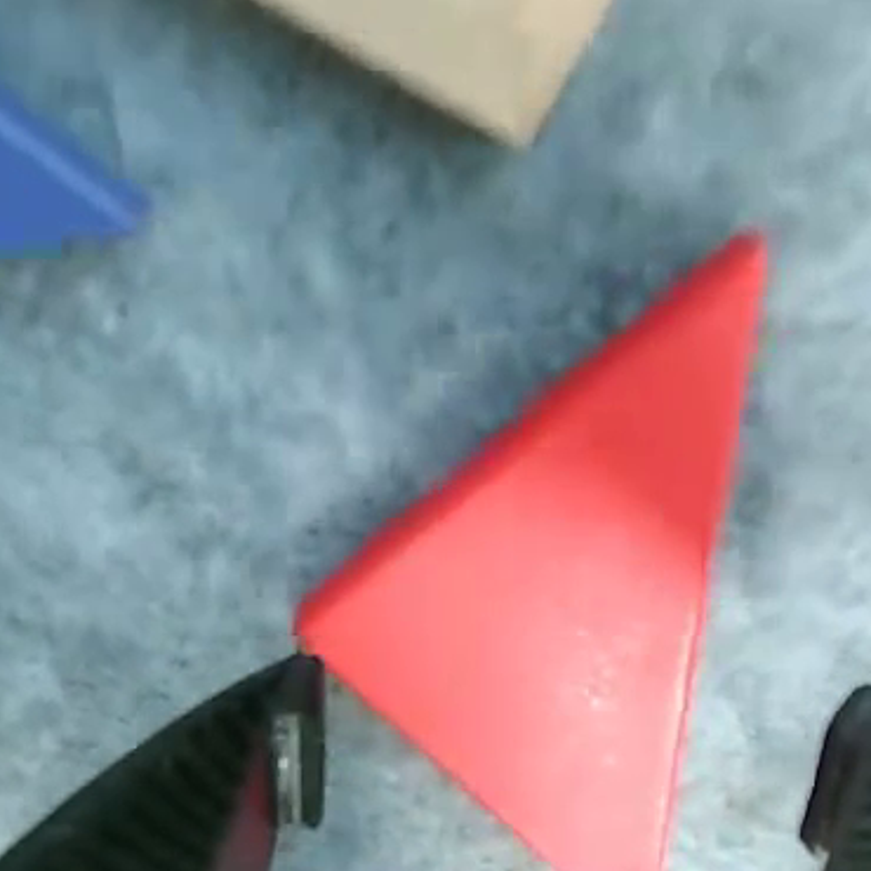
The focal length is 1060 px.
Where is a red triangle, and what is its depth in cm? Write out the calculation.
Position in the image: (516, 620)
Opposite edges: (379, 533), (704, 588)
Size in pixels = √((704 − 379)² + (588 − 533)²) = 330 px
Real size ≈ 3.7 cm
Distance = focal length × real size ÷ size in pixels = 1060 × 3.7 ÷ 330 = 11.9 cm
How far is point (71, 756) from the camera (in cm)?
14.5
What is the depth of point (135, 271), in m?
0.117
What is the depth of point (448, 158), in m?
0.112
